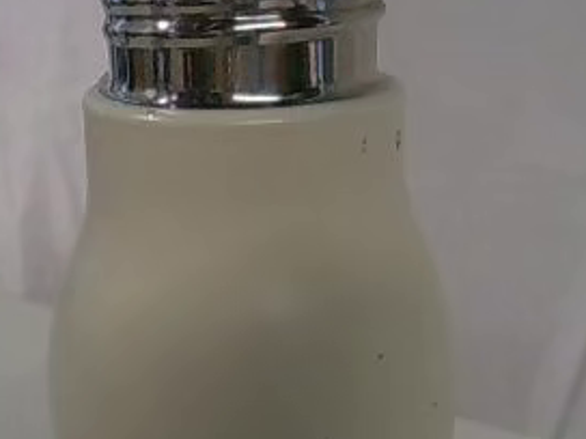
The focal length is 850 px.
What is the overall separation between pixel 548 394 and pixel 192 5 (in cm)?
45.3

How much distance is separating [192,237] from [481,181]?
0.407 meters

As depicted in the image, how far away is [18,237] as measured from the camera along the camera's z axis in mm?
678

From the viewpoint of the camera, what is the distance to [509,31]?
476mm

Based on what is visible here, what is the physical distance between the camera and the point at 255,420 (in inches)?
4.62

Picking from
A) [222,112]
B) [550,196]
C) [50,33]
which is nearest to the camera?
[222,112]

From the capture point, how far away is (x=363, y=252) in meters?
0.119

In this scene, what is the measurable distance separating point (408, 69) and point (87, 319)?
407mm

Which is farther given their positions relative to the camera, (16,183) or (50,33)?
(16,183)

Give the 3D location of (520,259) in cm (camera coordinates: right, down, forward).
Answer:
(13.0, 2.3, 50.1)

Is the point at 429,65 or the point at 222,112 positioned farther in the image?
the point at 429,65

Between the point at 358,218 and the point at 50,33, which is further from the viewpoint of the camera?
the point at 50,33

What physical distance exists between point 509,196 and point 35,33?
36.2cm

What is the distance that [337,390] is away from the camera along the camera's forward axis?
0.119 metres

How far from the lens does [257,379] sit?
11.6 centimetres

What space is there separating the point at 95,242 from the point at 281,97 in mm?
35

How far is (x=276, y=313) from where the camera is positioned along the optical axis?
114 mm

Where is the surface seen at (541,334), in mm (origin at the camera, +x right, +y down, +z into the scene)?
(144, 68, 505)

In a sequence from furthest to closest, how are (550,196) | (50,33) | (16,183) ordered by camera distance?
1. (16,183)
2. (50,33)
3. (550,196)

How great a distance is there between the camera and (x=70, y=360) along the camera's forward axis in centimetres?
12.6

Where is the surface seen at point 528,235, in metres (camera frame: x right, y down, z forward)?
(0.133, 0.010, 0.496)

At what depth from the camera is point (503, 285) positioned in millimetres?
509

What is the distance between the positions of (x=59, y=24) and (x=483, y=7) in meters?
0.305
